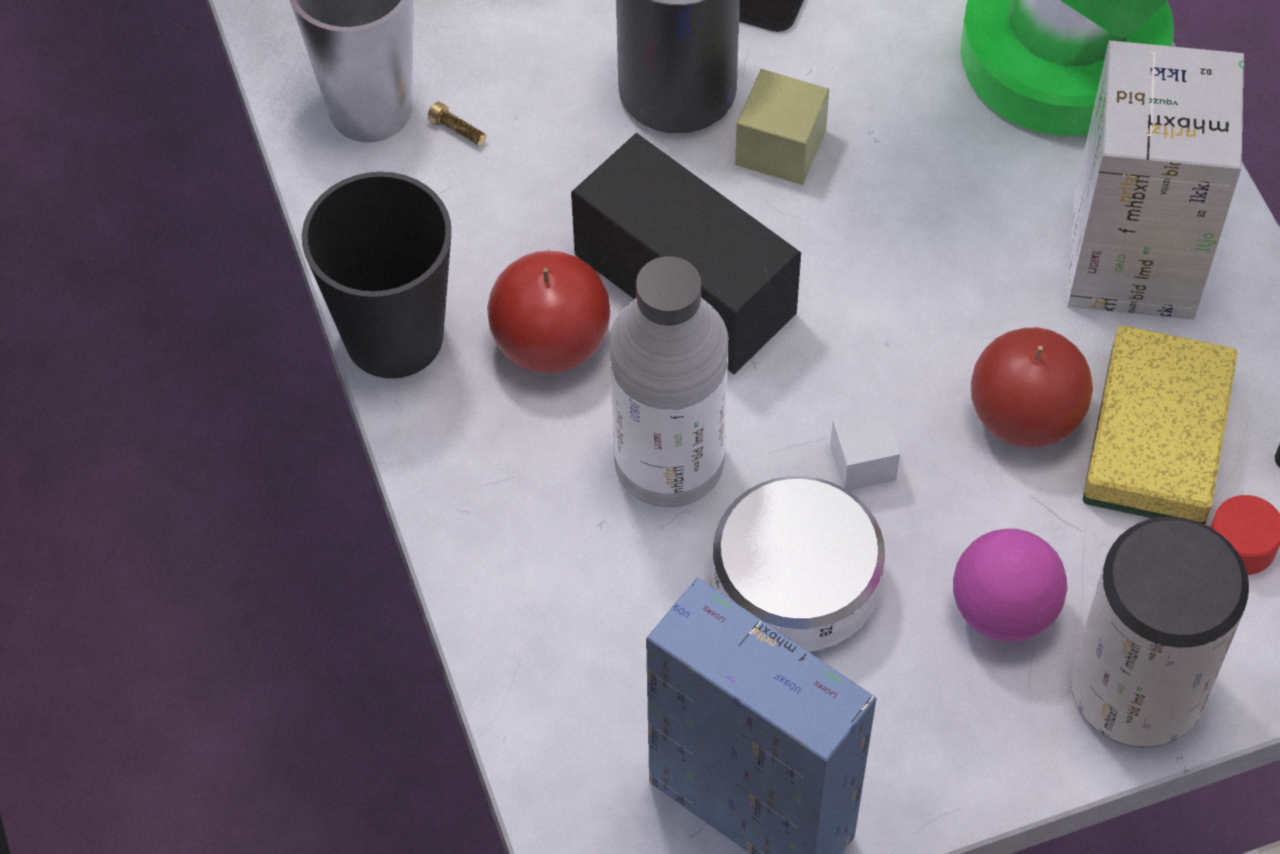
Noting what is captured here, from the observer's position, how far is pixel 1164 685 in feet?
4.119

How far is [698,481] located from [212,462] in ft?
2.733

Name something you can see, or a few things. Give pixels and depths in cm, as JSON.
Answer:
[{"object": "box", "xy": [754, 729], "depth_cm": 117.2}, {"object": "cube", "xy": [781, 126], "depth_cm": 146.0}]

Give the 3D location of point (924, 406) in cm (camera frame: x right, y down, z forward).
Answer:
(14.8, -1.1, 141.9)

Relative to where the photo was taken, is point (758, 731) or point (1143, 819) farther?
point (1143, 819)

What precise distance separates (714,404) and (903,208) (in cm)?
22.1

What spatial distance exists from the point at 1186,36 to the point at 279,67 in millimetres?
1042

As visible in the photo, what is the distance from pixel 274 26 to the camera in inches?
60.92

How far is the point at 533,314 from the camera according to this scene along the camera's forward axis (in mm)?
1385

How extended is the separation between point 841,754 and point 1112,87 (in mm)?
388

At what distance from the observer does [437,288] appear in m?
1.369

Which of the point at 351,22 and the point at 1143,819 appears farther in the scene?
the point at 1143,819

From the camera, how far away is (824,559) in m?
1.336

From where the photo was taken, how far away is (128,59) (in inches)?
91.39

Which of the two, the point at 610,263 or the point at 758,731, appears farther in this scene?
the point at 610,263

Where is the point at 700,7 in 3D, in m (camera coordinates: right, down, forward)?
(0.031, -0.217, 1.409)

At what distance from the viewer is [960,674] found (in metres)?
1.343

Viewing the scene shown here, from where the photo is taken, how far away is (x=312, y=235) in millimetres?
1368
